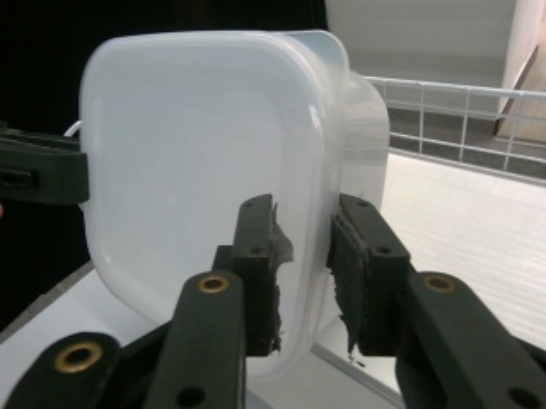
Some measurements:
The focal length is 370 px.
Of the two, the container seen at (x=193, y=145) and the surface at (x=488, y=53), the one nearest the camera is the container seen at (x=193, y=145).
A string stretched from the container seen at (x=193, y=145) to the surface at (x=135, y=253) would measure 64 millimetres.
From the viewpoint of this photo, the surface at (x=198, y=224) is 152 millimetres away.
